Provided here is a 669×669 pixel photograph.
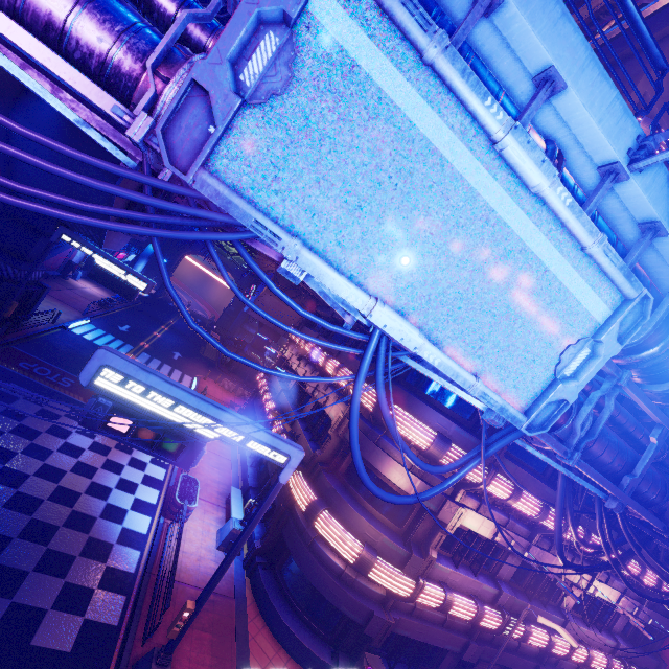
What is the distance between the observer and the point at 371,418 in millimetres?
13445

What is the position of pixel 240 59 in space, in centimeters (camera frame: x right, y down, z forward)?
(-100, -294, 357)

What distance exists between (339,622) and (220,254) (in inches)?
2537

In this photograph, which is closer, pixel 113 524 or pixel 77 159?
pixel 77 159

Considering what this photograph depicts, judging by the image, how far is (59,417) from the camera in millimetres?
16062

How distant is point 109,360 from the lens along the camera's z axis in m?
6.99

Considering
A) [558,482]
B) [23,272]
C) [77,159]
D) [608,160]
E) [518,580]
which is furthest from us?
[23,272]

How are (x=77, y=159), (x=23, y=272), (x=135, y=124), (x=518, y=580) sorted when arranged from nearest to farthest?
(x=135, y=124), (x=77, y=159), (x=518, y=580), (x=23, y=272)

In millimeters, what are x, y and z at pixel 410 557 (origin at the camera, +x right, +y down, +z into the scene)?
(2660, 7834, 11742)

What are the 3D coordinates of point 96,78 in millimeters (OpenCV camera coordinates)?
(-3038, -3265, 4273)

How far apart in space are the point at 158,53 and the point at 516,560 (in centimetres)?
1958

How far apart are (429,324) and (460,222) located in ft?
4.94

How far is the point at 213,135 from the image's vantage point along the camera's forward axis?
3.62 metres

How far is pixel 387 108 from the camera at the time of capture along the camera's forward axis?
13.3 feet

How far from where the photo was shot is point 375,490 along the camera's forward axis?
23.9ft

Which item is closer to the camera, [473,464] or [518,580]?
[473,464]

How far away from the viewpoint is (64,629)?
28.9 ft

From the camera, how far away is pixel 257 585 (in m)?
13.3

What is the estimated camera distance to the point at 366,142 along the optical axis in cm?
411

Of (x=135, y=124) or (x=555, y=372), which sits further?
(x=555, y=372)

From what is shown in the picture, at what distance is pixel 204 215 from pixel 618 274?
6.45 metres

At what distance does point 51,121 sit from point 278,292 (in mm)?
18000

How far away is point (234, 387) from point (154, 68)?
33102 mm
